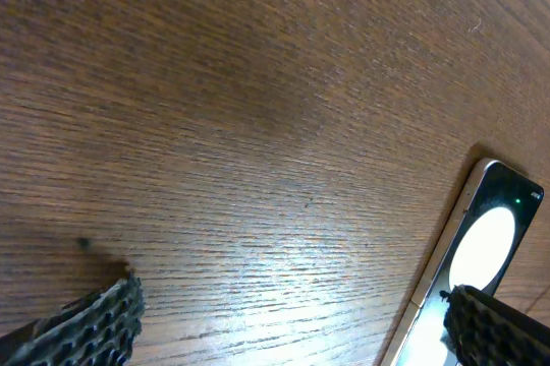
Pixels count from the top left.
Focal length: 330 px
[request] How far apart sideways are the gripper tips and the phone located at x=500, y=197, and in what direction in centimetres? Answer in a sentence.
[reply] Taken left-right from the claw, the phone located at x=500, y=197 is located 10.4 cm right.
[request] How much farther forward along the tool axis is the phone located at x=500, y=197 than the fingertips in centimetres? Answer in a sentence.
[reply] The along-axis distance from the fingertips to the phone located at x=500, y=197 works out to 7.9 cm.
